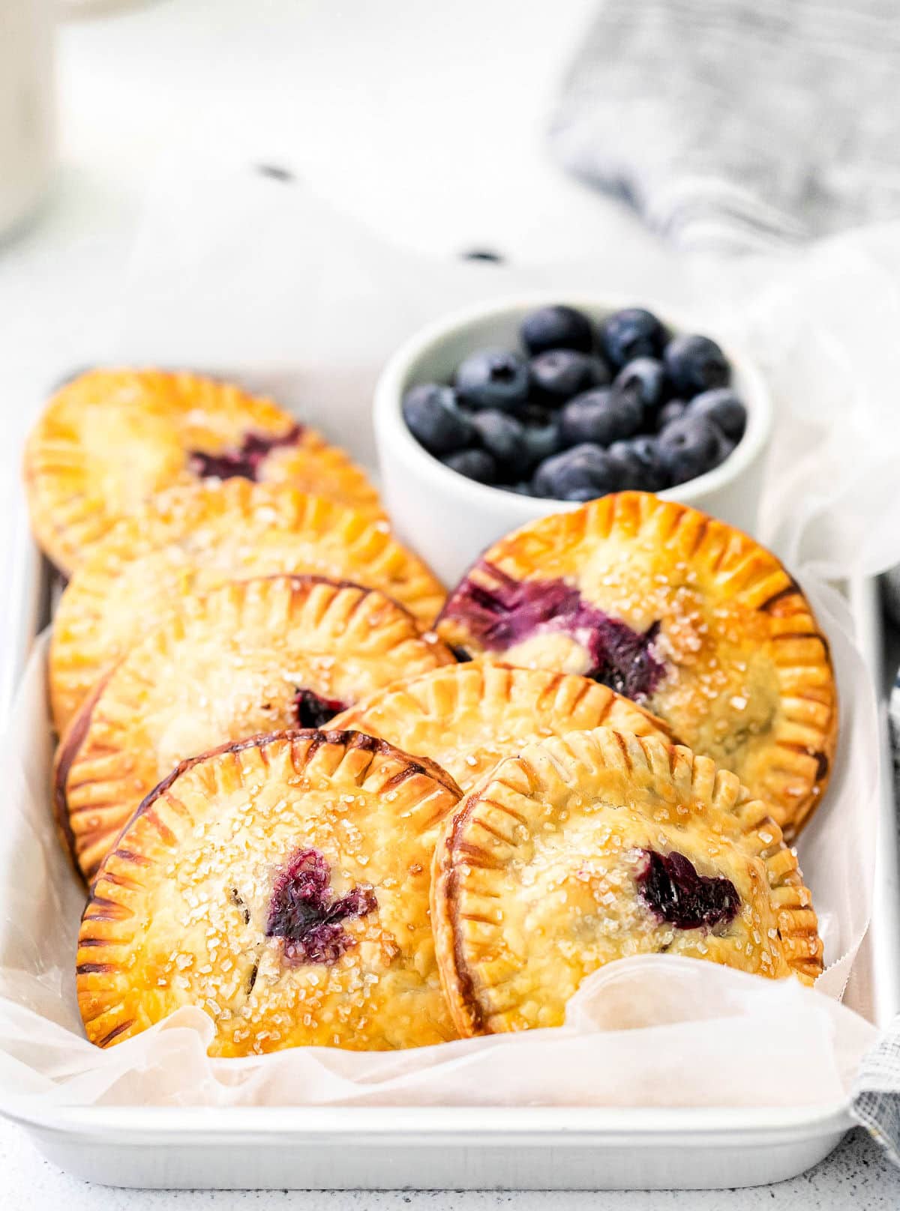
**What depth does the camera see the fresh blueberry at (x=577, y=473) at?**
441 millimeters

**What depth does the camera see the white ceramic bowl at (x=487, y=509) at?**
439 millimeters

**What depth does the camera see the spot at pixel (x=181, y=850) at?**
368 millimeters

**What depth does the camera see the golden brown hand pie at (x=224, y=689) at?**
400 millimeters

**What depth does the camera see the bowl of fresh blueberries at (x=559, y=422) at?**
463 millimeters

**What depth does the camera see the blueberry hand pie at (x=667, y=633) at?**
404 millimeters

